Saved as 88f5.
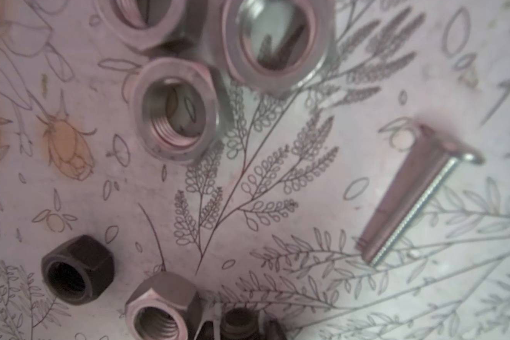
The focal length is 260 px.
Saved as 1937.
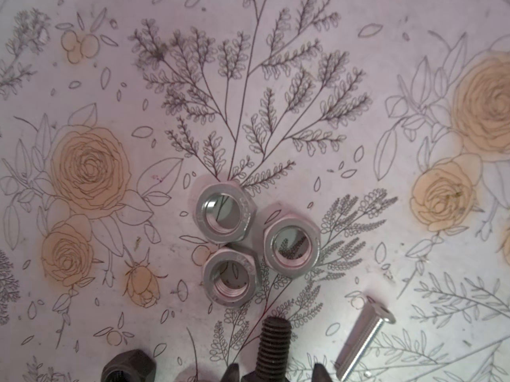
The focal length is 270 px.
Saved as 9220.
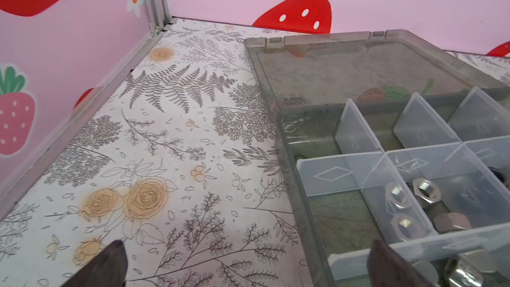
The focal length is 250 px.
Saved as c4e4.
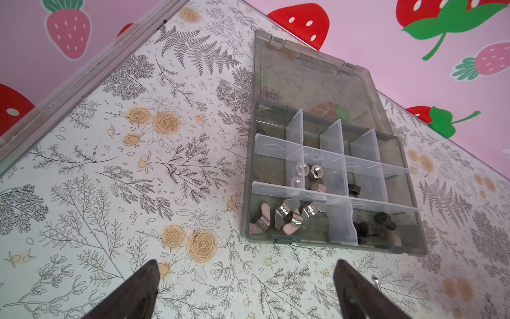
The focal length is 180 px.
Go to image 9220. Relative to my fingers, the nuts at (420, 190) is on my right.
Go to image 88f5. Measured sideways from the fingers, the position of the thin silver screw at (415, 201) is 1.8 in to the right.
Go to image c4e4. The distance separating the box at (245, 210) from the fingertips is 5.5 in.
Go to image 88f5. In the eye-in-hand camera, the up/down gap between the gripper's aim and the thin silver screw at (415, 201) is 2.1 in up.
